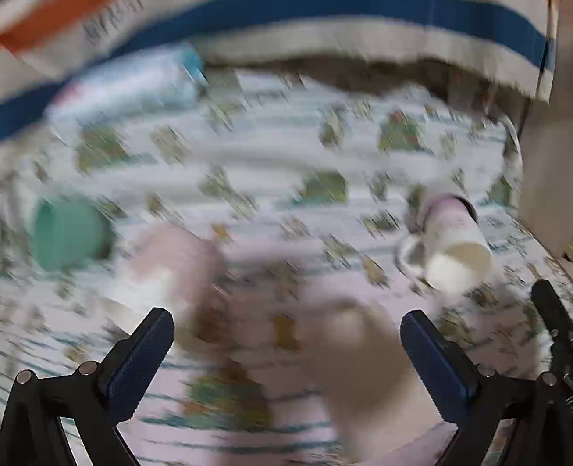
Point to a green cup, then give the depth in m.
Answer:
(63, 238), 0.232 m

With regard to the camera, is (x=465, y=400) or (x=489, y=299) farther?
(x=489, y=299)

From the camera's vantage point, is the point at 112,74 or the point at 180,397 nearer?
the point at 180,397

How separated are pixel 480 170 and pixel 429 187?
160mm

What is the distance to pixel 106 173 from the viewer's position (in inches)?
11.07

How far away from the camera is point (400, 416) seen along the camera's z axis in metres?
0.171

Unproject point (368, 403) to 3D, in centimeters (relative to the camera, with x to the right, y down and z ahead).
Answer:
(6.8, 14.1, 18.4)

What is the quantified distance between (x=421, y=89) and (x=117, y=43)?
49.6 centimetres

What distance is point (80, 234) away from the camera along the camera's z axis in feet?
0.854

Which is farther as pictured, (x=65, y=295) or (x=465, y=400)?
(x=65, y=295)

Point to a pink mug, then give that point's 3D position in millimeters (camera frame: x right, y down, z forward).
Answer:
[168, 272], at (-90, 30, 190)

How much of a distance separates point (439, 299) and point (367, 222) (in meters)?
0.148

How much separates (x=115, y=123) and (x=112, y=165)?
54 millimetres

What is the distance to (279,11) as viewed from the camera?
0.245 m

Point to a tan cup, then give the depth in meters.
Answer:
[366,360], 0.215 meters

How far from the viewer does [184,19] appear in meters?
0.247

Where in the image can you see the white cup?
(453, 251)

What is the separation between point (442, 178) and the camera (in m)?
0.381

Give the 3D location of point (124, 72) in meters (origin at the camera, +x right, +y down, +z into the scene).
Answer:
(-0.201, -0.199, 0.246)

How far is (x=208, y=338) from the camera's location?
0.230 metres

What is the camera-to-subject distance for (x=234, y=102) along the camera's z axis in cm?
28.4
